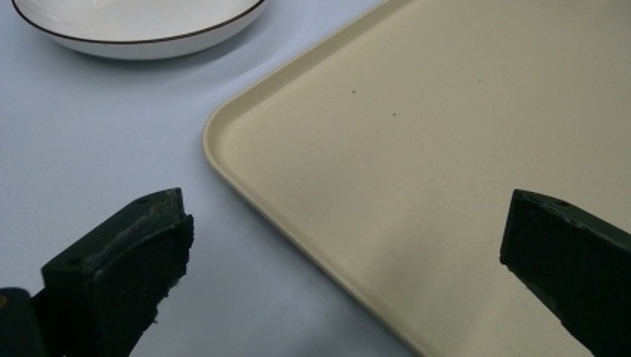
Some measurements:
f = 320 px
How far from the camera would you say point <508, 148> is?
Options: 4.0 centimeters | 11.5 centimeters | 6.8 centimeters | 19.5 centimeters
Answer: 19.5 centimeters
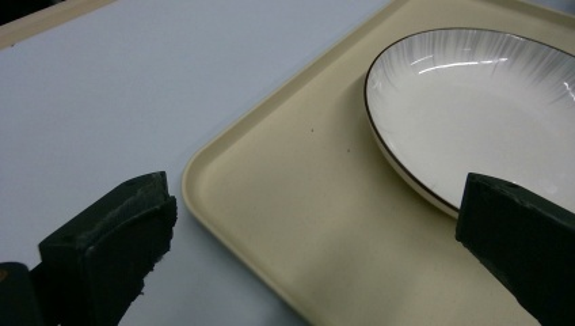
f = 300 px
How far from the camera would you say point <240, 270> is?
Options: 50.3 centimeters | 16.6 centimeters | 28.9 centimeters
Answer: 16.6 centimeters
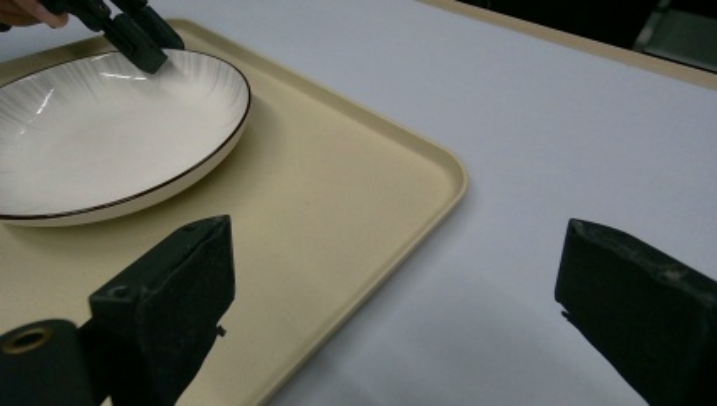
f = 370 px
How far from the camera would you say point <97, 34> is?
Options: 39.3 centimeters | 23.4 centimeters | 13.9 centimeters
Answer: 39.3 centimeters
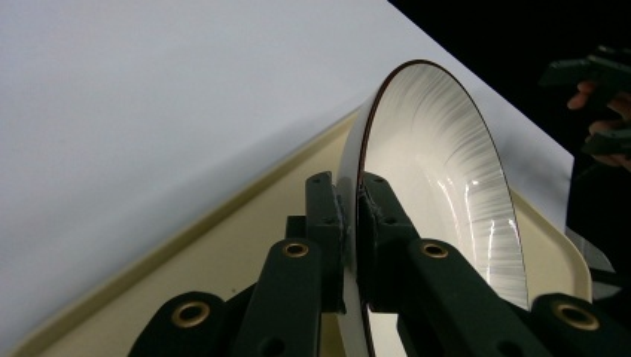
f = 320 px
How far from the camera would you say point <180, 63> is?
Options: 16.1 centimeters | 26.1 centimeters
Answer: 26.1 centimeters
